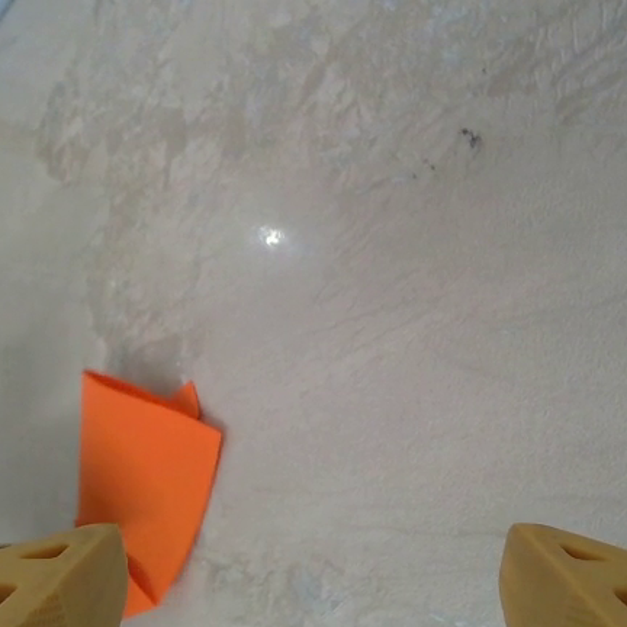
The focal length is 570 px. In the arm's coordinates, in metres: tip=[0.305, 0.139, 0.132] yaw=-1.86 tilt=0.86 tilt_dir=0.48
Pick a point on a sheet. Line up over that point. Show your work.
Sheet: pixel (147, 472)
Going straight down, the gripper lands at: (546, 478)
Gap right in the image ≈ -0.203 m
Gap up in the image ≈ -0.012 m
Image right, in the arm's axes = (cos(yaw), sin(yaw)) = (cos(-1.86), sin(-1.86)) = (-0.285, -0.958)
Image up, in the arm's axes = (-sin(yaw), cos(yaw)) = (0.958, -0.285)
Move = gap right × image right + gap up × image up = -0.203 × (-0.285, -0.958) + (-0.012) × (0.958, -0.285) = (0.046, 0.198) m
New position = tip + move = (0.305, 0.139) + (0.046, 0.198) = (0.351, 0.337) m
Length of the move = √(0.046² + 0.198²) = 0.203 m
Already lined up (within 0.02 m)? 0.203 ≥ 0.02, so no
